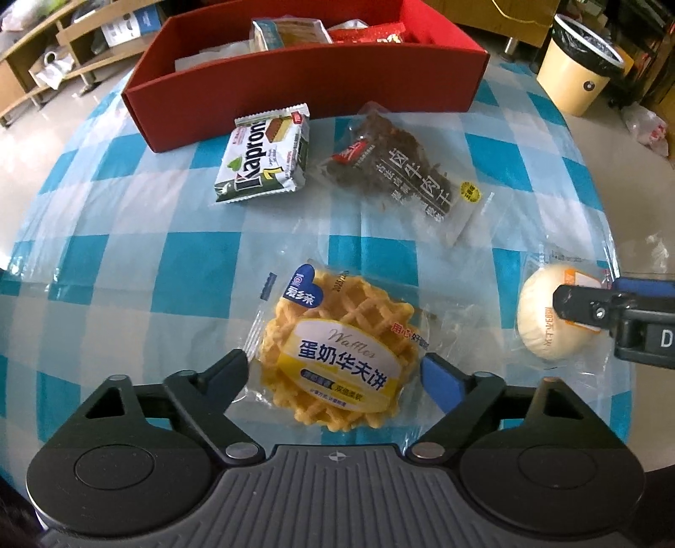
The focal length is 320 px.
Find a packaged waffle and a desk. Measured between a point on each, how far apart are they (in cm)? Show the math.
Packaged waffle: at (338, 358), depth: about 13.5 cm
Desk: at (127, 253), depth: about 18.4 cm
Gap across the image: about 15.6 cm
Depth gap = 18.4 - 13.5 = 4.9 cm
Distance = sqrt(gap across the image^2 + depth gap^2) = sqrt(15.6^2 + 4.9^2) = 16.4 cm
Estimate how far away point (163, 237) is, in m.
0.19
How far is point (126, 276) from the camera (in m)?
0.18
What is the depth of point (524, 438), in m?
0.06
